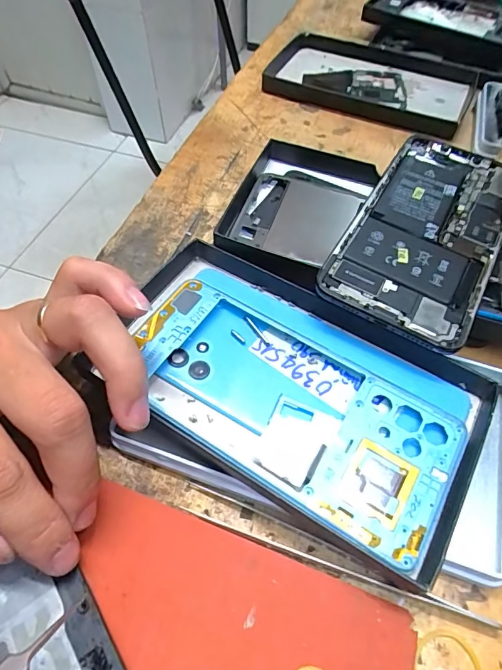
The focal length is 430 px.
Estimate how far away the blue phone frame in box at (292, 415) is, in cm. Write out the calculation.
Endpoints: (130, 328), (467, 490)
Actual size ~ 18.0 cm
Apparent size = sqrt((467 - 130)**2 + (490 - 328)**2) = 374 px
Depth = focal length * actual size / apparent size = 430 * 18.0 / 374 = 20.7 cm
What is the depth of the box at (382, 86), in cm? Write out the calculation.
Endpoints: (271, 61), (467, 109)
Actual size ~ 18.1 cm
Apparent size = sqrt((467 - 271)**2 + (109 - 61)**2) = 202 px
Depth = focal length * actual size / apparent size = 430 * 18.1 / 202 = 38.5 cm
